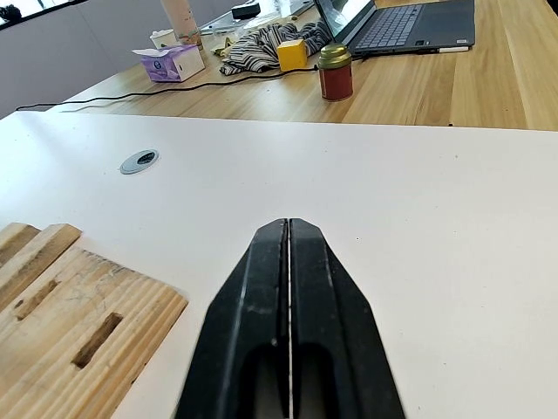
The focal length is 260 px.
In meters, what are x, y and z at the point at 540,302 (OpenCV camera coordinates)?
(0.161, 0.054, 0.166)

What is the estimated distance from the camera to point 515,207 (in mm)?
217

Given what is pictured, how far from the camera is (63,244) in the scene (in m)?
0.293

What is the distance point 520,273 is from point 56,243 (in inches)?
16.68

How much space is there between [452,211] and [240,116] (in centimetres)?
38.3

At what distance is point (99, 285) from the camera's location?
0.700 feet

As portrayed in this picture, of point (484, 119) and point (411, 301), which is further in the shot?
point (484, 119)

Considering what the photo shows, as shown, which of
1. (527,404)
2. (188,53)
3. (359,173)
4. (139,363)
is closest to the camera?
(527,404)

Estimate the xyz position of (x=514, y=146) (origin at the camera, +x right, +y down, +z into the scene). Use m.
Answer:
(0.230, -0.071, 0.264)

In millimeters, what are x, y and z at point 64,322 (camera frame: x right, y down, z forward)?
(-163, 77, 195)

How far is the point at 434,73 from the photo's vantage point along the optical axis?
1.429 feet

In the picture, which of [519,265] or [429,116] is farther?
[429,116]

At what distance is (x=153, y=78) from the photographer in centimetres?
73.9

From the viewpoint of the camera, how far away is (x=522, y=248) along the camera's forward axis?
0.631ft

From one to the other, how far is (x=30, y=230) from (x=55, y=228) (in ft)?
0.178

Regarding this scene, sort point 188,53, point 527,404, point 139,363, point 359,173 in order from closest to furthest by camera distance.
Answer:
point 527,404 < point 139,363 < point 359,173 < point 188,53

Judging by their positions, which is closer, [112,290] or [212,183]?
[112,290]

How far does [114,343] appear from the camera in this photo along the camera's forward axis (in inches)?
6.98

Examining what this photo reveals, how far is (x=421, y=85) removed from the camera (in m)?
0.416

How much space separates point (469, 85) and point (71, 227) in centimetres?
55.9

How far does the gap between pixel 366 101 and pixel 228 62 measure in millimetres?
415

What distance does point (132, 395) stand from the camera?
0.586 ft

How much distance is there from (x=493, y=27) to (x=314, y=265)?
0.732 meters
